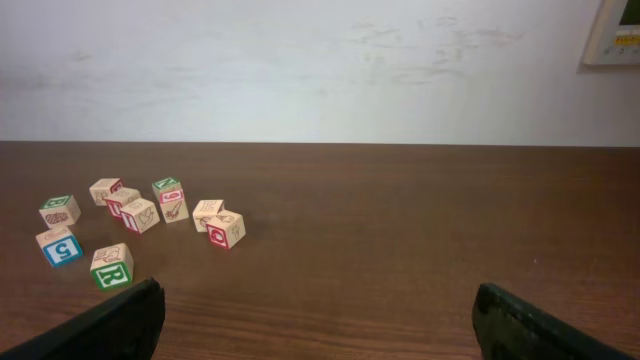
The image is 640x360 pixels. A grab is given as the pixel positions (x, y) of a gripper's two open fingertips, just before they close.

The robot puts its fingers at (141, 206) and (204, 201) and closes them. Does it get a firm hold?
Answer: No

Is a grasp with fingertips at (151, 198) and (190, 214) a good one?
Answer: Yes

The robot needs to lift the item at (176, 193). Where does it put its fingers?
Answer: [[154, 210], [193, 197]]

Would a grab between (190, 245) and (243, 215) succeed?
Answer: Yes

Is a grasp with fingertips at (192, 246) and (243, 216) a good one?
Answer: Yes

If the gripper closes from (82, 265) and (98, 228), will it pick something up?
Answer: No

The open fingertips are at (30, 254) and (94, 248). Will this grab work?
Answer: Yes

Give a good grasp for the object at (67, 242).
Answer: [[34, 262], [88, 240]]

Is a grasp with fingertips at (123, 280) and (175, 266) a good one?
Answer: No

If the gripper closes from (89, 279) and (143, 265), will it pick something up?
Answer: Yes

